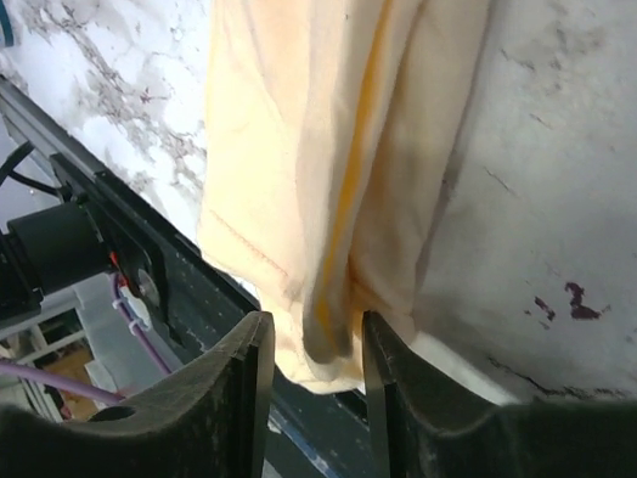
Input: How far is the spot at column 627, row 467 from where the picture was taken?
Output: Somewhere near 3.0 centimeters.
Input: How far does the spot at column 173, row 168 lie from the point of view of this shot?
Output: Somewhere near 25.4 centimeters.
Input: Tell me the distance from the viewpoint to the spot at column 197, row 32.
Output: Estimated at 18.5 centimeters.
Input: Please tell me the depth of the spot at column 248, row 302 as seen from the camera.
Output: About 26.2 centimeters.
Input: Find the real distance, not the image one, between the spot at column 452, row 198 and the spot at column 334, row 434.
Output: Around 15.6 centimeters.
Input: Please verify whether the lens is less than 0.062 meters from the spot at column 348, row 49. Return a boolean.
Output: False
